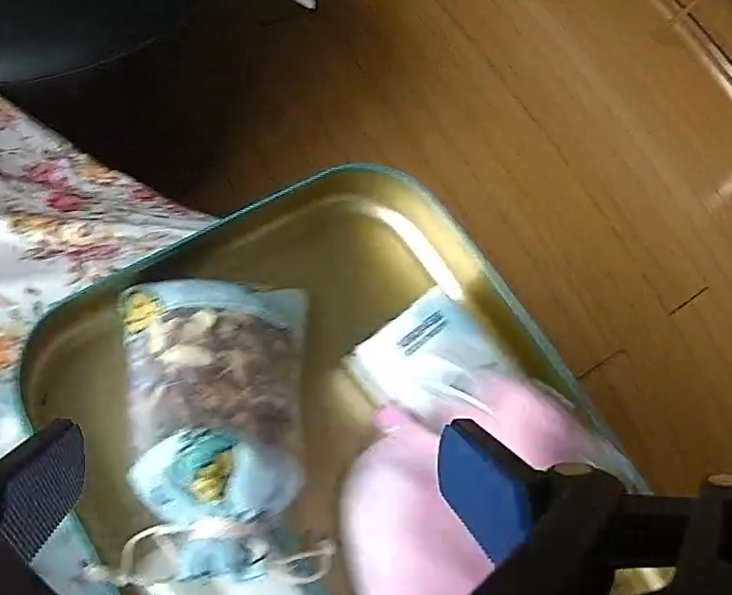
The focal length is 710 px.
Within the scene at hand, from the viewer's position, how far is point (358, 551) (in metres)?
0.251

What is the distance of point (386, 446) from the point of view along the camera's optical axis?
272 mm

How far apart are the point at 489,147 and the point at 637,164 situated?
8.79 inches

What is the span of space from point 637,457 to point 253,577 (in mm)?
597

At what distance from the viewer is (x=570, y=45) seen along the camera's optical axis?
3.126ft

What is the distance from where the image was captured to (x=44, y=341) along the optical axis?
24.5cm

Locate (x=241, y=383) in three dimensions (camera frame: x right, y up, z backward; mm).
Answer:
(-43, -30, -241)

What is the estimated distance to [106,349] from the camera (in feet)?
0.877

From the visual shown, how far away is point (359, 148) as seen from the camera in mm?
789

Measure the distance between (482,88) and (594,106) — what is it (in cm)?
17.0

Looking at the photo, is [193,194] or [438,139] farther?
[438,139]

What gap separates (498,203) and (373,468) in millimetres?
585

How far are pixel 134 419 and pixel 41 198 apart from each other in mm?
185

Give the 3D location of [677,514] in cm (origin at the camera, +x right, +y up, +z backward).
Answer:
(4.5, -3.0, -9.0)

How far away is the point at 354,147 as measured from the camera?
78.7 cm

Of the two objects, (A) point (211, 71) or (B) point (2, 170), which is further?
(A) point (211, 71)

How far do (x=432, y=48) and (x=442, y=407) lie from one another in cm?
71.1

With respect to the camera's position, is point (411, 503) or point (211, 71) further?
point (211, 71)

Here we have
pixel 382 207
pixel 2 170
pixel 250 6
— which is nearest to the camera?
pixel 382 207

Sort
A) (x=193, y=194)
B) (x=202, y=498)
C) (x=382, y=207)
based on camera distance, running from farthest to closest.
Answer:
(x=193, y=194), (x=382, y=207), (x=202, y=498)

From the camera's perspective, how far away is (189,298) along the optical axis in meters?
0.261

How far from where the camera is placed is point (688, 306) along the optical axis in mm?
813

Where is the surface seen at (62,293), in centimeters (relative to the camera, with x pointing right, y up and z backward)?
(-12.1, 0.1, -26.6)
